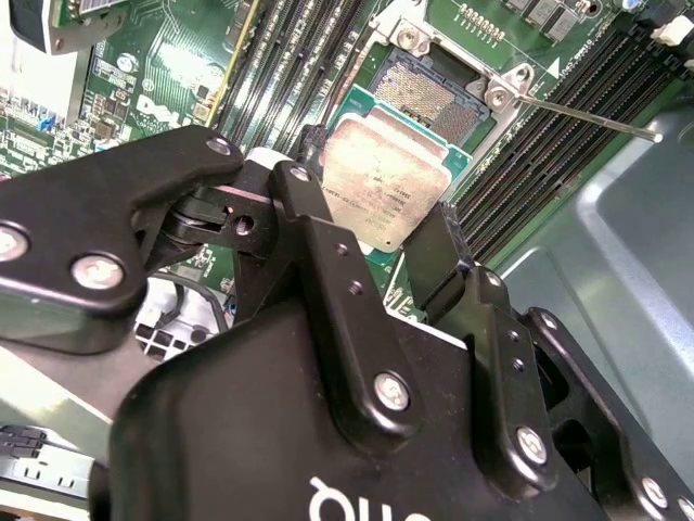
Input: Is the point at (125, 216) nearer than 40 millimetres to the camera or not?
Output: no
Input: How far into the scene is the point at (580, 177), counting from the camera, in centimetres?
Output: 21.1 centimetres
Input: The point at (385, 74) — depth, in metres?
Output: 0.182 metres
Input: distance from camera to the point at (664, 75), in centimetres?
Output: 17.8 centimetres
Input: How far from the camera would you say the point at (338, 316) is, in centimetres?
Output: 7.3 centimetres
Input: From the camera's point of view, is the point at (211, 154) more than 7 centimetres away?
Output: yes
